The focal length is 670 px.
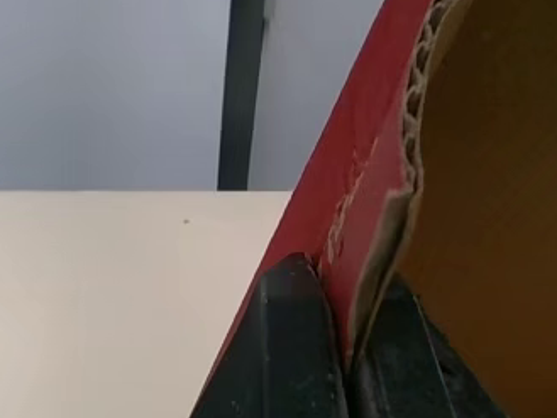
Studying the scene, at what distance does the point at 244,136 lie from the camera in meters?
0.816

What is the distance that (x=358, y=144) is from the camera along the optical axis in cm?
8.9

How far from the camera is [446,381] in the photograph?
0.068m

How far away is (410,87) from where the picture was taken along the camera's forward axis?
0.068m

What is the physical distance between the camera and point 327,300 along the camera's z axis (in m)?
0.076

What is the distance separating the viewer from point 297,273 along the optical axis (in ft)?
0.262

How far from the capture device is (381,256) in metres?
0.070

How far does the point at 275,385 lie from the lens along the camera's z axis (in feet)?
0.211

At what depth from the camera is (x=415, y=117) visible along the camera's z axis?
0.224ft
